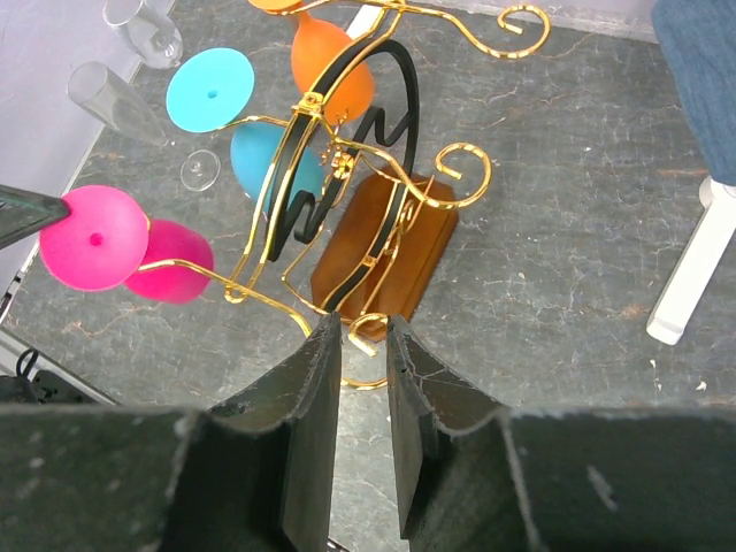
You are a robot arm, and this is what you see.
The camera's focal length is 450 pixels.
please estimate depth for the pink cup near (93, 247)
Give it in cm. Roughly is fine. about 32 centimeters
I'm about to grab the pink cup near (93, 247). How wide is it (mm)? about 62 millimeters
